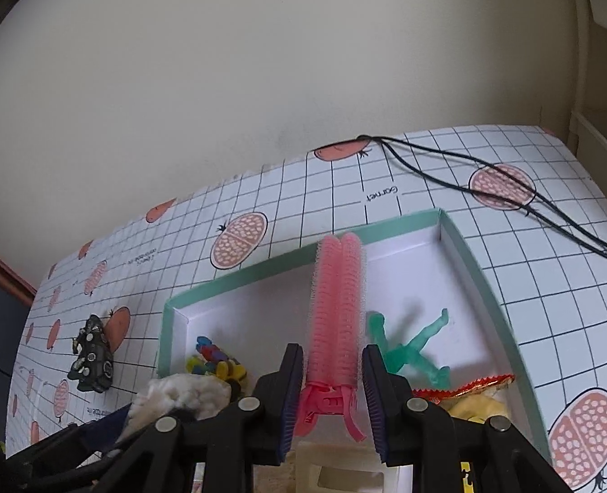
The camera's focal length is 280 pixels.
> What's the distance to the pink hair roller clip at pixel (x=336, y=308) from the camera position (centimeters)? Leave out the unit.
12.5
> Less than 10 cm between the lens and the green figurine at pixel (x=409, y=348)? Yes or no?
No.
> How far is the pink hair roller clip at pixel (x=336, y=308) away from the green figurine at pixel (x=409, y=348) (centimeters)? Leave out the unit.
4.8
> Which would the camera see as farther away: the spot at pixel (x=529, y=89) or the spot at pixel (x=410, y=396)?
spot at pixel (x=529, y=89)
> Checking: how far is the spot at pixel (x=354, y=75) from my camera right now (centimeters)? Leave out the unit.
29.1
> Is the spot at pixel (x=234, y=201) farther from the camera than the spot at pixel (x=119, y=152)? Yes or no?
No.
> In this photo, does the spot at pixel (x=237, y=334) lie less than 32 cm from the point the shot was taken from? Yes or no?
Yes.
